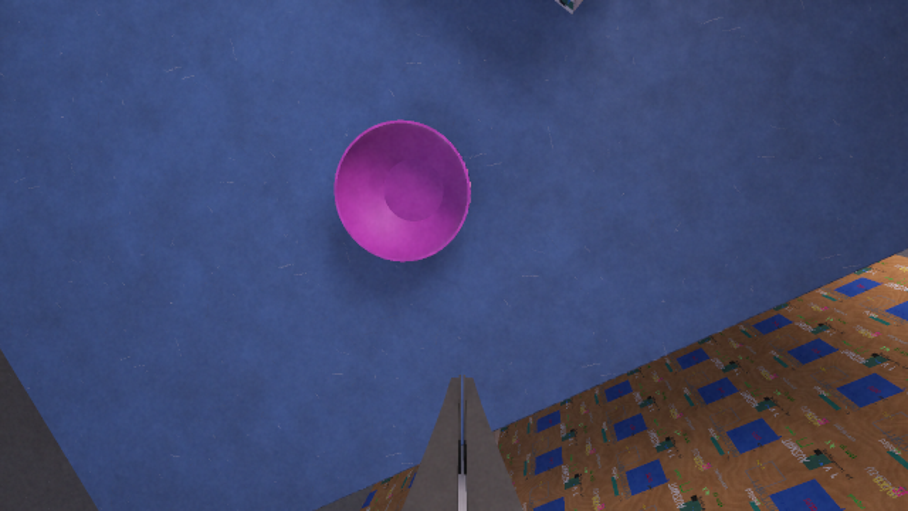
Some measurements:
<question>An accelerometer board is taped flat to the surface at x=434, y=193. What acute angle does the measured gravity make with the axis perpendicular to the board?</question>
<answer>About 1 deg.</answer>
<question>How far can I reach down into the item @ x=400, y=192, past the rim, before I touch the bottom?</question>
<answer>About 4.8 cm.</answer>
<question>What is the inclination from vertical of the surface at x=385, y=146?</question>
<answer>About 42 deg.</answer>
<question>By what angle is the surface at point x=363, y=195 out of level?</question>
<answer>About 46 deg.</answer>
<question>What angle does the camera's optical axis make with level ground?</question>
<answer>About 77 deg.</answer>
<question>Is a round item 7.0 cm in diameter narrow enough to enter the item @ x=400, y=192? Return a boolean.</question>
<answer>True</answer>
